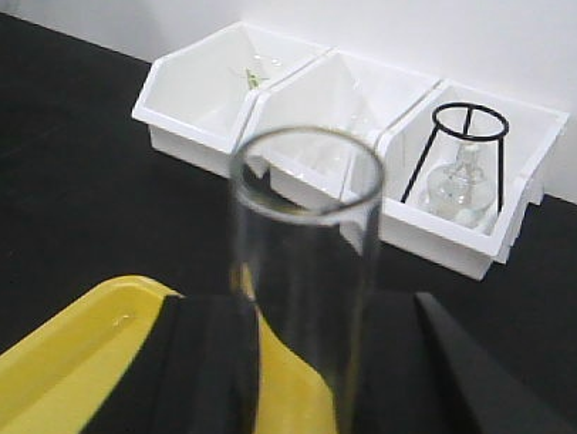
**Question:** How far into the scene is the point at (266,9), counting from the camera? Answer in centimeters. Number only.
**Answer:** 96.5

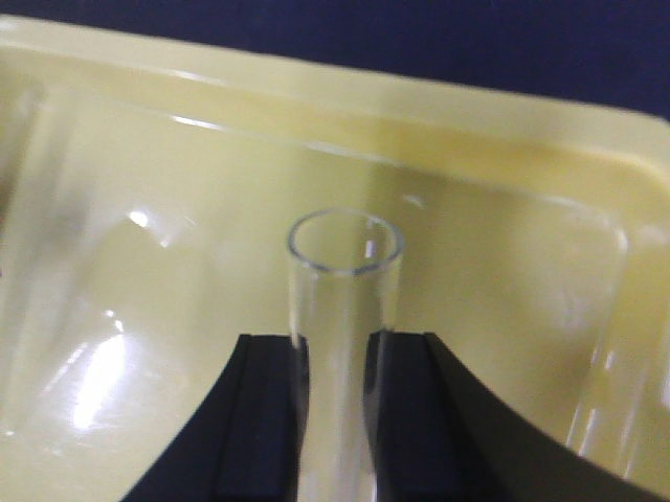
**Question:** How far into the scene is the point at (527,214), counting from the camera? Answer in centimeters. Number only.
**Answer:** 17.8

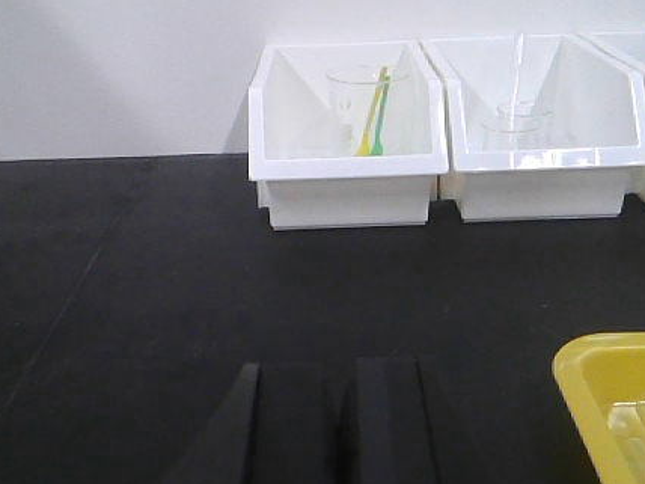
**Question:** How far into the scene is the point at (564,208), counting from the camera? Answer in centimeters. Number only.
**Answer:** 60.4

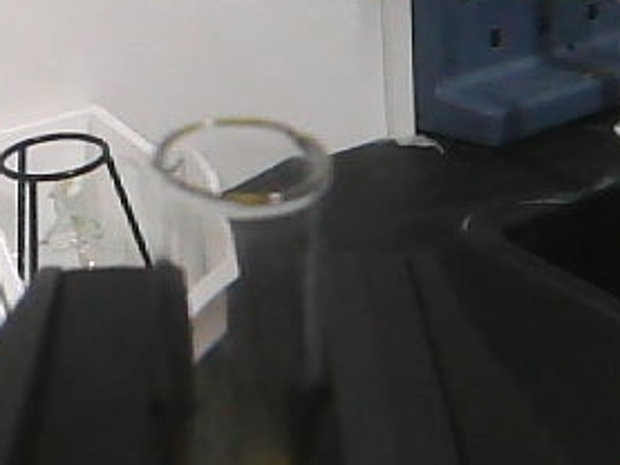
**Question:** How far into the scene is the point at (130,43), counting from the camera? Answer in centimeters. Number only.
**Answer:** 91.9

